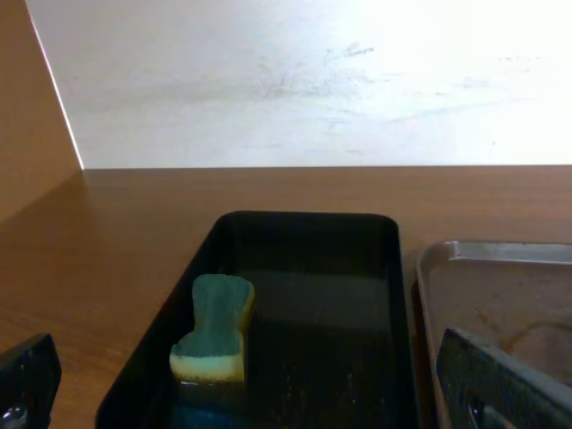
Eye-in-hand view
> How far does the hand have to reach forward to get level with the sponge?
A) 3 inches
B) 2 inches
C) 5 inches
C
> Estimate the straight-line distance from the gripper tips to the narrow black tray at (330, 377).
A) 4 inches
B) 9 inches
B
> alignment move for the sponge?
A) 1 inch to the right, 6 inches up
B) 1 inch to the left, 6 inches down
C) 1 inch to the right, 6 inches down
D) 1 inch to the left, 6 inches up
B
